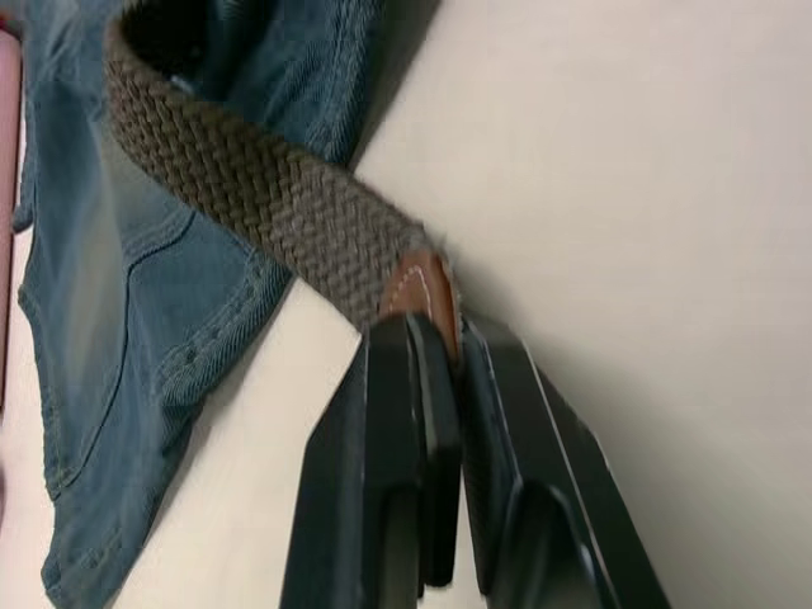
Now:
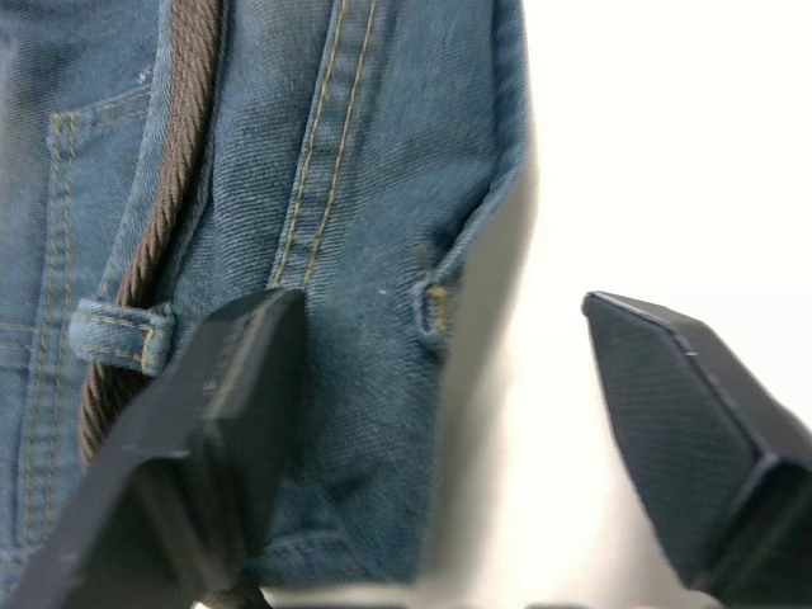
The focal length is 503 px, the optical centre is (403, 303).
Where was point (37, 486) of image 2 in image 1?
[84, 428]
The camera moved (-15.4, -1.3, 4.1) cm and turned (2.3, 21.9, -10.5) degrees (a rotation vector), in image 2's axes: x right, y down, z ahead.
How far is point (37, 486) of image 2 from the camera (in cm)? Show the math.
Match in image 1: (84, 428)
Lens distortion: small
Without the rotation = (84, 428) rotated by (-2.3, -21.9, 10.5) degrees = (-337, 401)
Shift in x = -337 − 37 = -374 px
Pixels from centre = -337 − 403 = -740 px
Depth = (focal length × move right − pixels from centre × move ahead) / shift = (503 × (-15.4) − (-740) × 4.1) / (-374) = (-7746.2 − (-3034)) / (-374) = -4712.2 / (-374) = 12.6 cm
